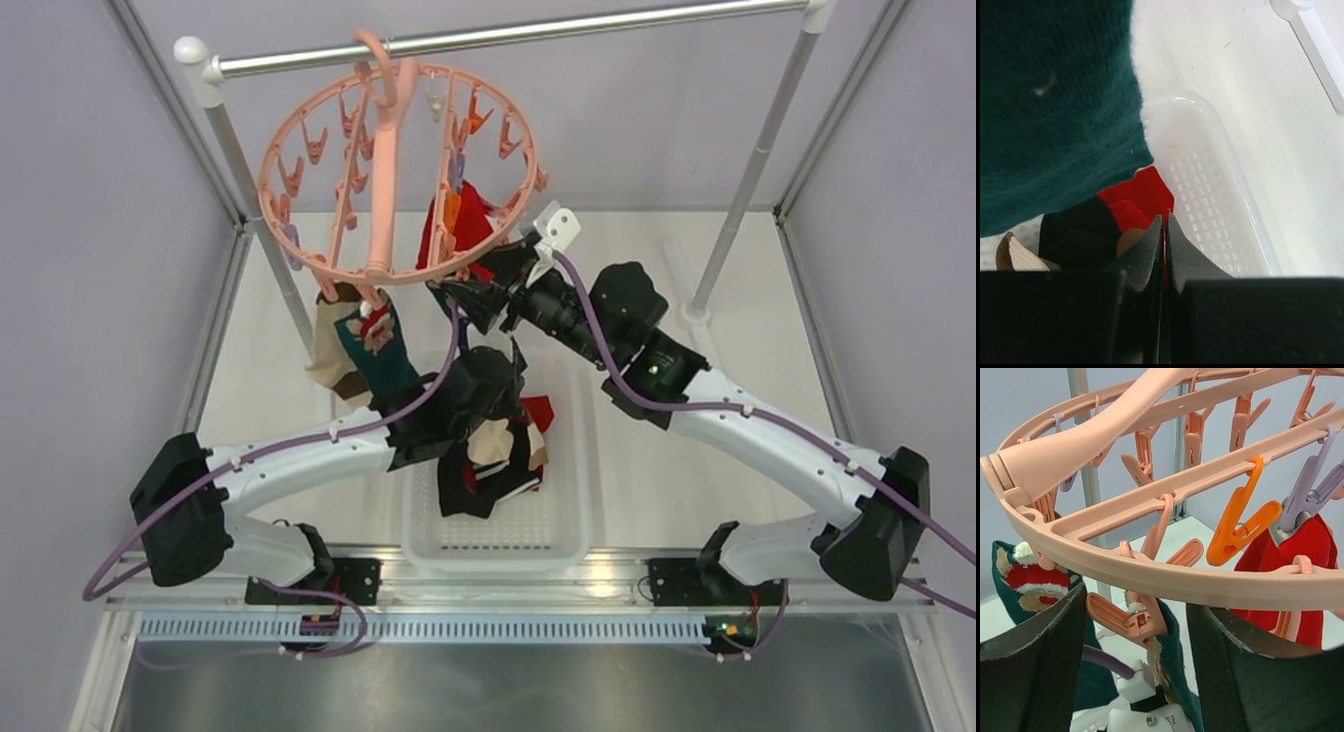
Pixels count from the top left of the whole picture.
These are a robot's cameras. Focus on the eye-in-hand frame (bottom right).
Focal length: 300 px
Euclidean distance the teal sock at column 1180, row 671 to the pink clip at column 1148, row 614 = 1.7 inches
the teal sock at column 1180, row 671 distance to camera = 6.3 inches
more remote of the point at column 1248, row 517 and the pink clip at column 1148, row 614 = the point at column 1248, row 517
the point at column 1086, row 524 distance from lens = 5.1 inches
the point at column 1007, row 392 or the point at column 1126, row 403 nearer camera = the point at column 1126, row 403
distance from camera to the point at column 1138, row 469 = 10.3 inches
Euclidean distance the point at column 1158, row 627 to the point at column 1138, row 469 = 6.4 inches
